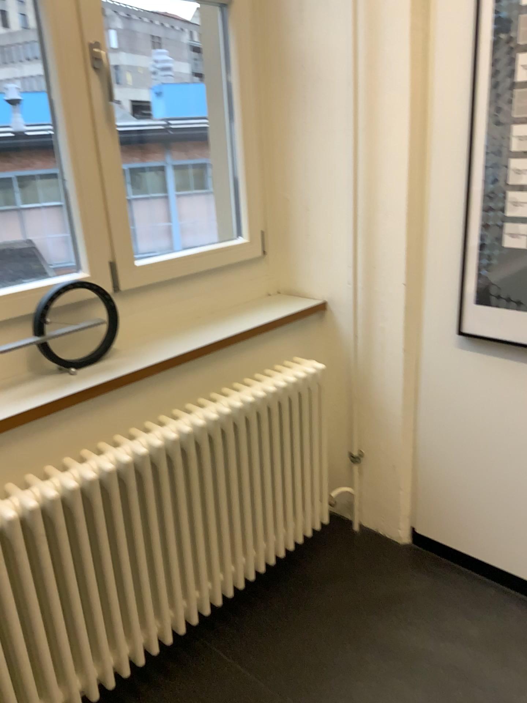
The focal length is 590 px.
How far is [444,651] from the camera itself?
168 cm

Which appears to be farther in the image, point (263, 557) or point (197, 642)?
point (263, 557)

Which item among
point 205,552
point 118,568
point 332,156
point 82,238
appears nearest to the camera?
point 118,568

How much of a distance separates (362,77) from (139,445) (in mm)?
1205

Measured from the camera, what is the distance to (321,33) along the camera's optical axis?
1746mm

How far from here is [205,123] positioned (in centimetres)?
212

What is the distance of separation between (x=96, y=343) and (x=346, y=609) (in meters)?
1.13

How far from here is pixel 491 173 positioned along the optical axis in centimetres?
153

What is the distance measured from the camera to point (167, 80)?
2.23m

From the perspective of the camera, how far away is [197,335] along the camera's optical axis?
1741 mm

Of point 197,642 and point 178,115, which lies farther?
point 178,115

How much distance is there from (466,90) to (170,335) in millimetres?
1074

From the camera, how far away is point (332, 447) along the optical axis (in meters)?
2.18

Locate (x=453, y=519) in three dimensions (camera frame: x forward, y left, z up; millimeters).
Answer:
(1966, -638, -587)

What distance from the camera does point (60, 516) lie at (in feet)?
4.27

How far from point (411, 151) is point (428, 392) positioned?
747 millimetres

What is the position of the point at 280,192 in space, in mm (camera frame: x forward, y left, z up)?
(2029, -61, 524)

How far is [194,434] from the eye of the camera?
1.55 m

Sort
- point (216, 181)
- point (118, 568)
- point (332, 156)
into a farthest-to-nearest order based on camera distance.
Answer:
1. point (216, 181)
2. point (332, 156)
3. point (118, 568)

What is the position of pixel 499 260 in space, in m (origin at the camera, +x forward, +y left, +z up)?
(1.57, -0.63, 0.22)

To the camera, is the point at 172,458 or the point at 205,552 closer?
the point at 172,458

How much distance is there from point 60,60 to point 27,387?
32.1 inches

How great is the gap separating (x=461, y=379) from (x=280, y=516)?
2.38ft
